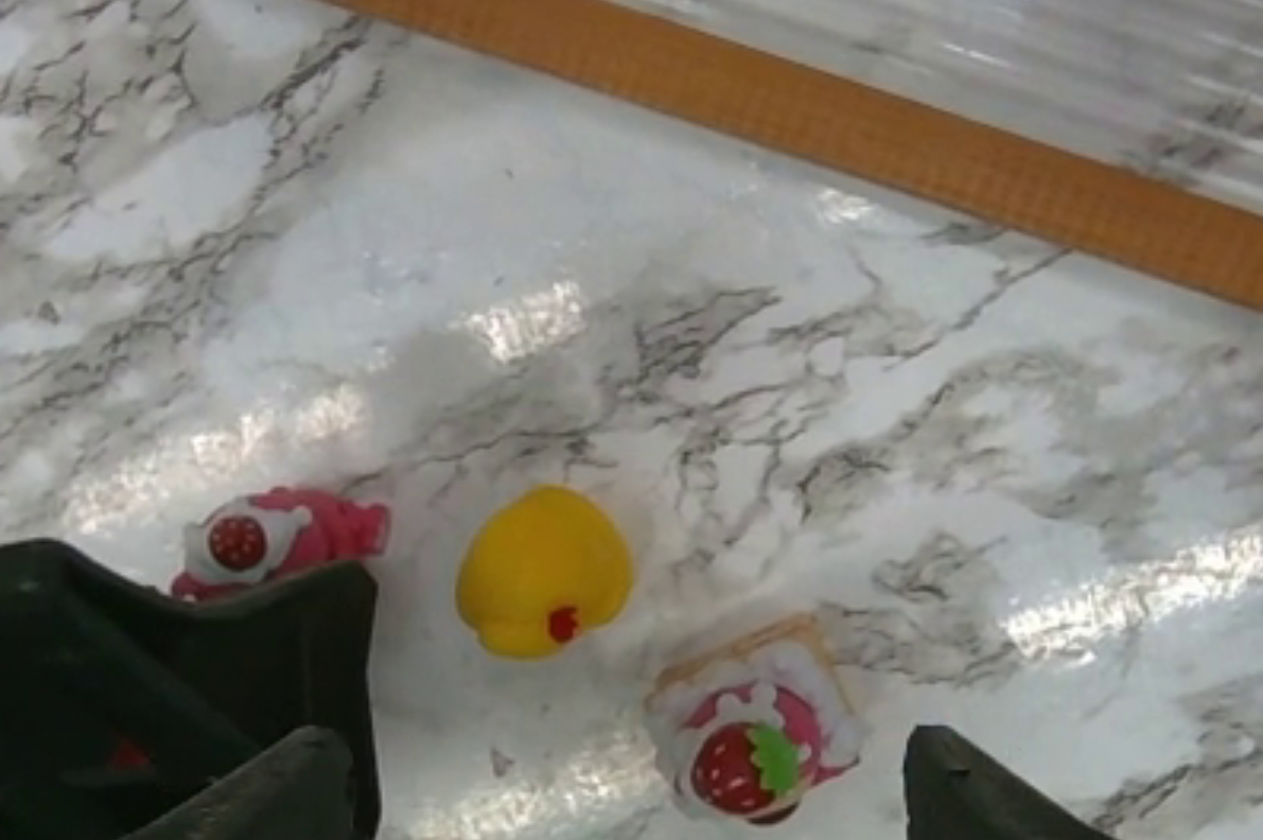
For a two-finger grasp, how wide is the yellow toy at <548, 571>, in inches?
Approximately 1.8 in.
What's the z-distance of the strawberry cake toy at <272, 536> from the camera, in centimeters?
Somewhere near 30.4 cm.
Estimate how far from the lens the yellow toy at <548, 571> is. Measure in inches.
Maybe 11.8 in.
